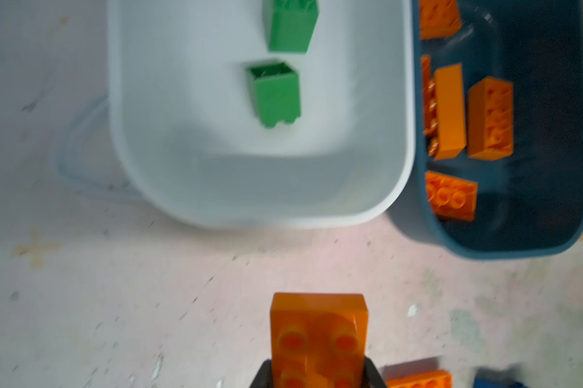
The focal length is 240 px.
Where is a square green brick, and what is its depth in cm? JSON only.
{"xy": [291, 12], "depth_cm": 16.2}
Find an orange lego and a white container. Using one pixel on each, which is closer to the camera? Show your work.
Orange lego: at (491, 93), depth ≈ 22.9 cm
White container: at (320, 173), depth ≈ 20.4 cm
Compare the depths: 20.4 < 22.9
Closer to the camera: white container
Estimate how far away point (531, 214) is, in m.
0.23
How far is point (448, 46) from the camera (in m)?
0.24
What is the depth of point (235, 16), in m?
0.19
